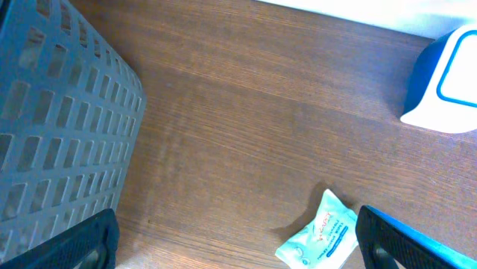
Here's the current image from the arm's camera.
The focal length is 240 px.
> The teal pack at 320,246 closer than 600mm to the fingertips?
yep
